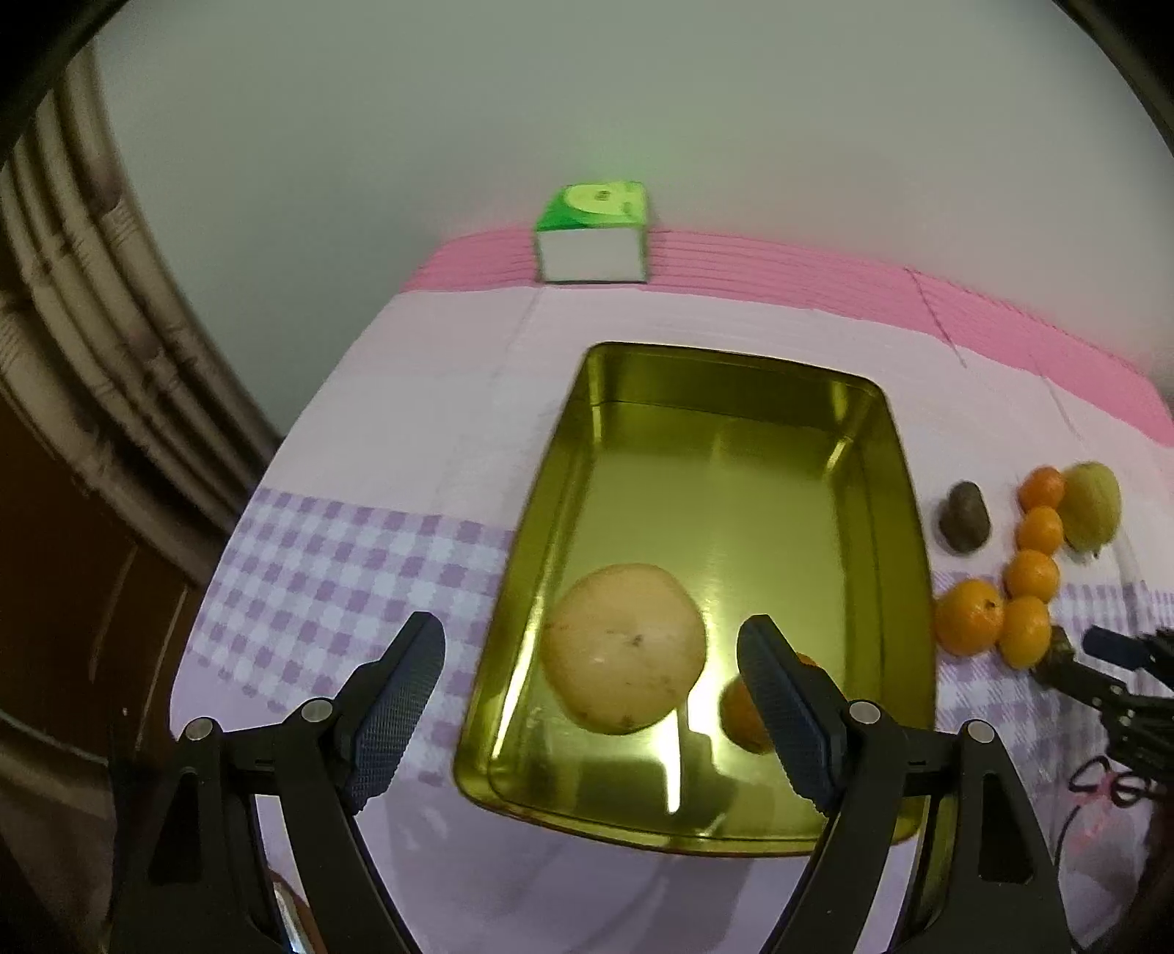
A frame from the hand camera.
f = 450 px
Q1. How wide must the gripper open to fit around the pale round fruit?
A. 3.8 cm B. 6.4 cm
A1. B

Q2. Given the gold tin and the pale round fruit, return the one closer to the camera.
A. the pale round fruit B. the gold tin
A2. A

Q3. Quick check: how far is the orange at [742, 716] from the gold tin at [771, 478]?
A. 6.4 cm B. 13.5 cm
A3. B

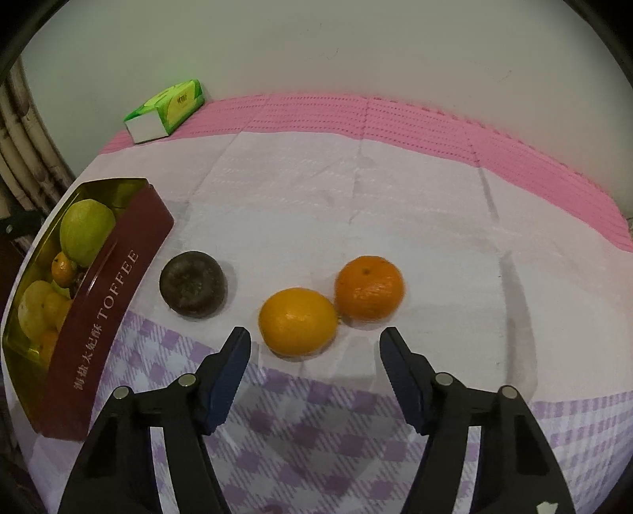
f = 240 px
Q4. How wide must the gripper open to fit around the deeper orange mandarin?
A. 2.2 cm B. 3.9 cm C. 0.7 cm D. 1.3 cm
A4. B

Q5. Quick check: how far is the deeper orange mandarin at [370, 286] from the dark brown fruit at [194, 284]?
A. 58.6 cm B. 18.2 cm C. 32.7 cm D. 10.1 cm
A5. D

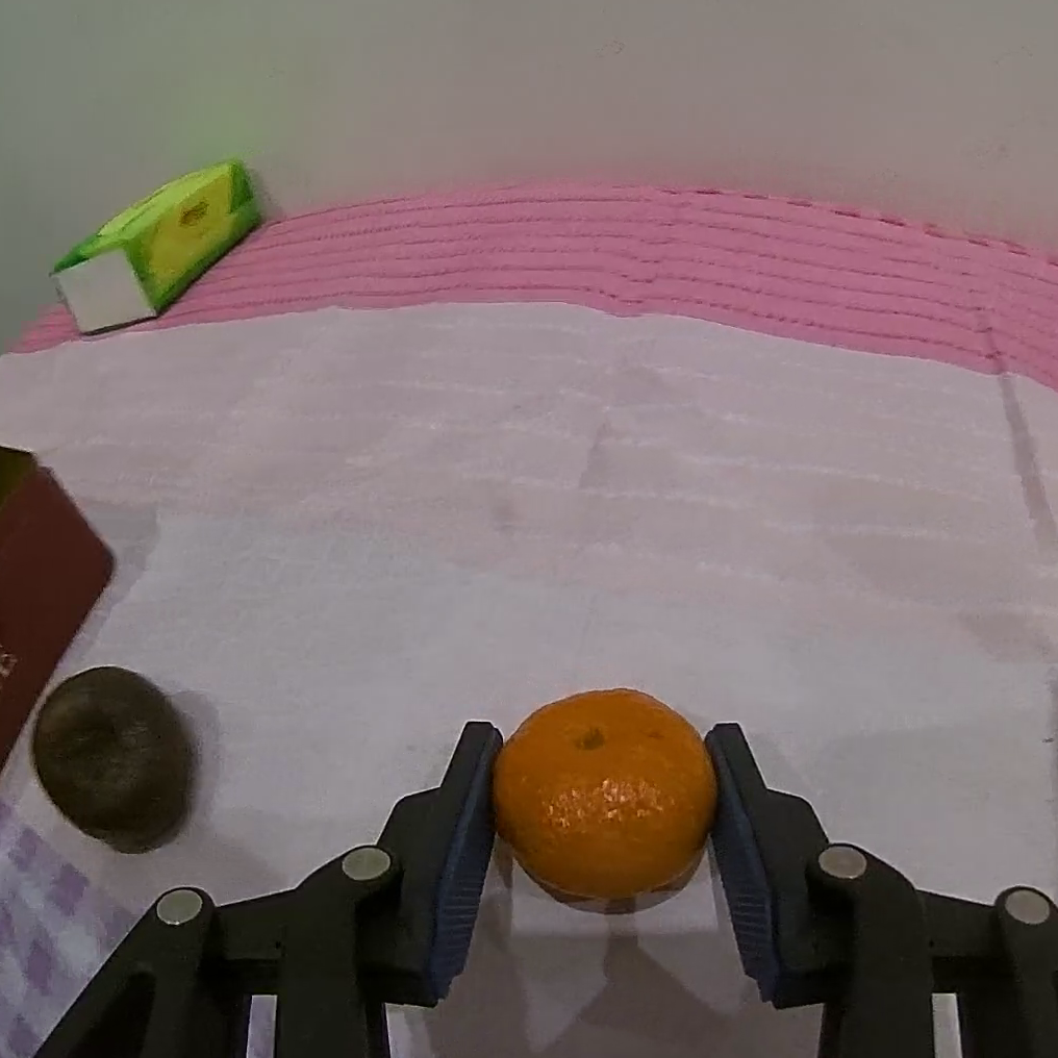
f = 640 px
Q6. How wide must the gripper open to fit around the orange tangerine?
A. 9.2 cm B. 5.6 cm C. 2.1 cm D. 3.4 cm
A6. D

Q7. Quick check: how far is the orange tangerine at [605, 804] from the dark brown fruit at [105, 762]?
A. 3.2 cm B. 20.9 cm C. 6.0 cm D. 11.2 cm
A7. D

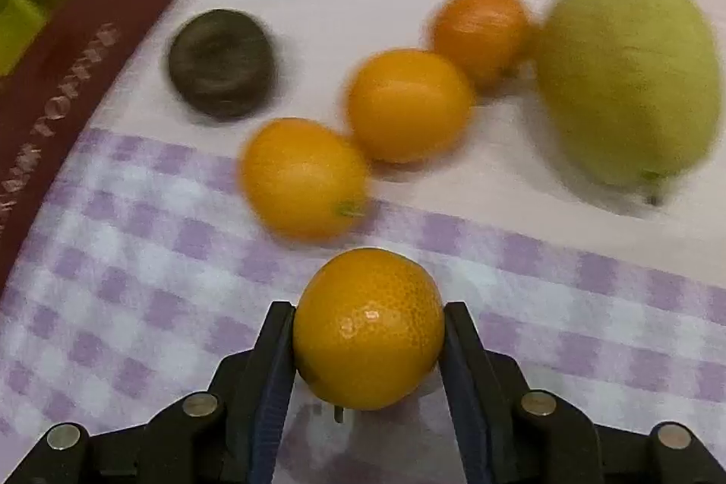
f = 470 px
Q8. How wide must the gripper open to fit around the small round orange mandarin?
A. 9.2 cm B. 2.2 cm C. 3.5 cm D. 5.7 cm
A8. C

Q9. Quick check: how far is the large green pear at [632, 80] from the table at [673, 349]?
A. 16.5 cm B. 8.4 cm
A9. B

